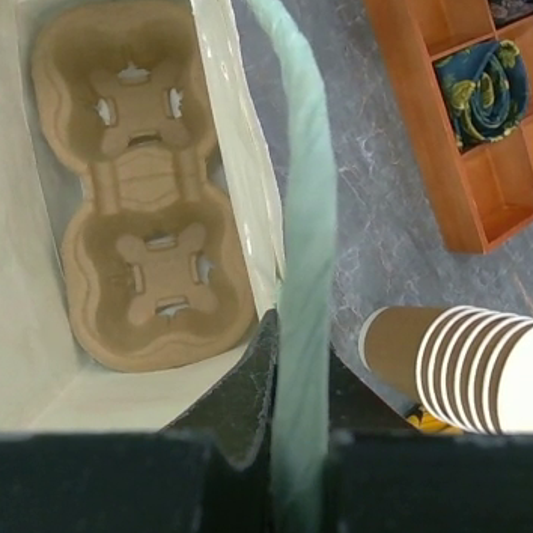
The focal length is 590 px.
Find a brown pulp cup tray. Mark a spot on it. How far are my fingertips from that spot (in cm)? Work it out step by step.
Where the fingertips would meet: pixel (292, 320), depth ~ 14.9 cm
Brown pulp cup tray: pixel (157, 280), depth ~ 34.3 cm
Ahead = object depth - fingertip depth = 34.3 - 14.9 = 19.4 cm
Right of the fingertips ~ -8.1 cm
Down from the fingertips ~ 0.4 cm
Straight-line distance = sqrt(ahead**2 + right**2 + down**2) = sqrt(19.4**2 + (-8.1)**2 + 0.4**2) = 21.0 cm
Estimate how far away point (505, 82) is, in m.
0.505
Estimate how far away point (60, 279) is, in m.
0.341
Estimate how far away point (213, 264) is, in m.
0.343
